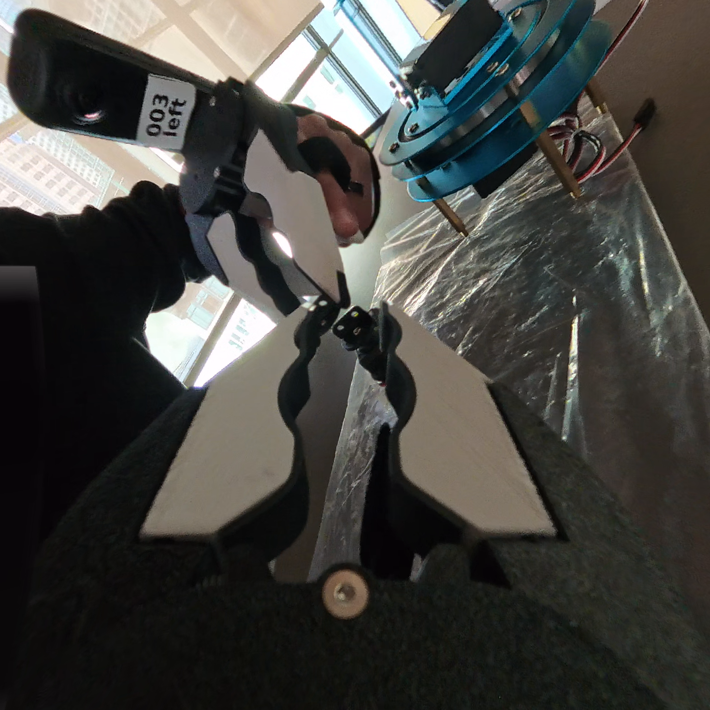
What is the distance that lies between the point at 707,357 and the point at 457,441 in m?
0.10

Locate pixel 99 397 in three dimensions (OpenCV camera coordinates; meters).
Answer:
(-0.217, 0.035, 0.328)

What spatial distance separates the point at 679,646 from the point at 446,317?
18.3 cm

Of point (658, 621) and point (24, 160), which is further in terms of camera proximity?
point (24, 160)

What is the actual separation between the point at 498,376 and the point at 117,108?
0.23 meters

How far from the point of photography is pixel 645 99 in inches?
8.15

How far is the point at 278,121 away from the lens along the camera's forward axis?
0.589ft

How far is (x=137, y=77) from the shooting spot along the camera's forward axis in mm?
187

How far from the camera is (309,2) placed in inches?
116.13

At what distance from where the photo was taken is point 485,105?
17.6cm

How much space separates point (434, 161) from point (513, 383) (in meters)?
0.12

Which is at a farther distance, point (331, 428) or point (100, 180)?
point (100, 180)

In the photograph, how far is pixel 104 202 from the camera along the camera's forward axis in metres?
1.85

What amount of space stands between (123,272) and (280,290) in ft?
0.81

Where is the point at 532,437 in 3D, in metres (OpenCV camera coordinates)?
(0.036, 0.017, 0.081)

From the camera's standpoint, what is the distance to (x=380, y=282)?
12.31 inches

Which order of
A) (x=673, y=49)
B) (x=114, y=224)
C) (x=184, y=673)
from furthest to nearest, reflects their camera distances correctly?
1. (x=114, y=224)
2. (x=673, y=49)
3. (x=184, y=673)

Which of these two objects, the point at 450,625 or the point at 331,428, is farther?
the point at 331,428

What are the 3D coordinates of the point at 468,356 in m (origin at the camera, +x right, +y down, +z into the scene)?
(0.057, 0.000, 0.197)

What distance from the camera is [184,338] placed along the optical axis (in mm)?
2079

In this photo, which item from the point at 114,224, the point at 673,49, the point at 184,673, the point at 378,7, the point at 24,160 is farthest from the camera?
the point at 378,7

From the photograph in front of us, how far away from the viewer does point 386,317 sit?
4.81 inches

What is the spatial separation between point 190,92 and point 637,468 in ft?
0.88
